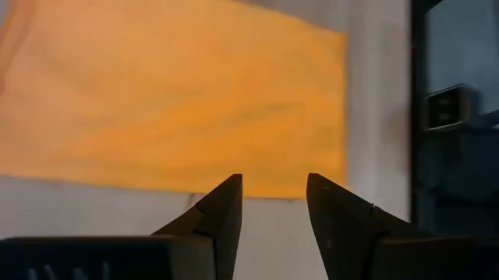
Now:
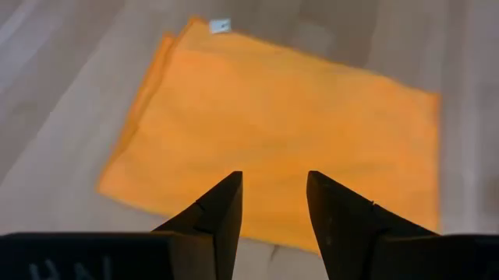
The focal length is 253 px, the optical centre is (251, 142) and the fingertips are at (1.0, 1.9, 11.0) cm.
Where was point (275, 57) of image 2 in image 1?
out of view
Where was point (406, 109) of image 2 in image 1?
[315, 49]
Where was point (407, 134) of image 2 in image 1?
[316, 74]
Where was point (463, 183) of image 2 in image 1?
[367, 121]
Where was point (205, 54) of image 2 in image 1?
out of view
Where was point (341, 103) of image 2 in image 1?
[251, 45]
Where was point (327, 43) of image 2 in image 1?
out of view
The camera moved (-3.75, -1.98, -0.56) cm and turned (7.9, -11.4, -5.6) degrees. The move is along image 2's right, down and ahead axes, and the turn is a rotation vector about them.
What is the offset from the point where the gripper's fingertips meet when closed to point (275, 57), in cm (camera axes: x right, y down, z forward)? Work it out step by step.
Match in image 1: out of view, so can't triangulate
Depth ≈ 28.0 cm
Right of the camera = (x - centre x) * depth / focal length = (275 - 251) * 28.0 / 253 = 2.7 cm
Down from the camera = (y - centre y) * depth / focal length = (57 - 142) * 28.0 / 253 = -9.4 cm
Offset = (right, down, depth) - fingertips = (2.7, -9.4, 28.0) - (1.0, 1.9, 11.0) = (1.7, -11.3, 17.0) cm
Between the fingers? no
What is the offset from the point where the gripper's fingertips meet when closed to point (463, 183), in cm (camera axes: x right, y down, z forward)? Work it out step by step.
Match in image 1: (367, 121)
Lens distortion: small, but the shift is too small to rely on once the turn is undone
Depth ≈ 26.0 cm
Right of the camera ≈ 22.1 cm
Down from the camera ≈ 4.3 cm
Offset = (right, down, depth) - fingertips = (22.1, 4.3, 26.0) - (1.0, 1.9, 11.0) = (21.1, 2.4, 15.0) cm
Between the fingers? no
